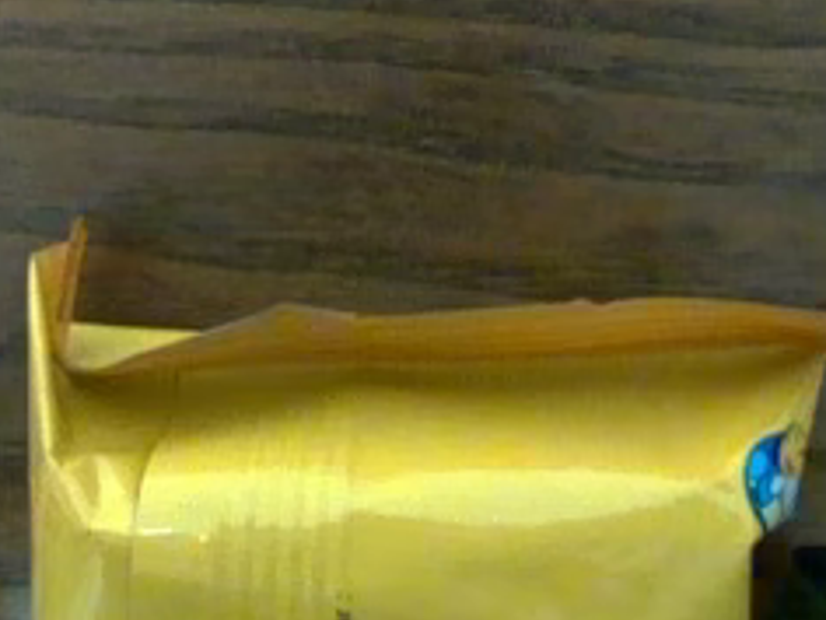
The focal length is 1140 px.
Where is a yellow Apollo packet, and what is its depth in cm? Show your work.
Position in the image: (400, 527)
Endpoints: (36, 530), (761, 530)
Size in the image = 761 − 36 = 725 px
Physical size ≈ 4.9 cm
Depth = focal length × physical size ÷ size in the image = 1140 × 4.9 ÷ 725 = 7.7 cm
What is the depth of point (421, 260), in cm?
9.7
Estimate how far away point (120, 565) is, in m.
0.076
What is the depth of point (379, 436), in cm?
7.7
